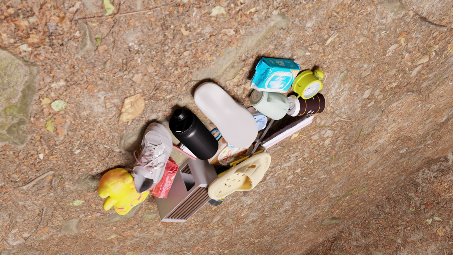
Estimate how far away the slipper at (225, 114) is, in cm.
97.4
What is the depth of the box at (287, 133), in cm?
114.7
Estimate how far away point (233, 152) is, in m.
1.14
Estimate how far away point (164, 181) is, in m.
1.05
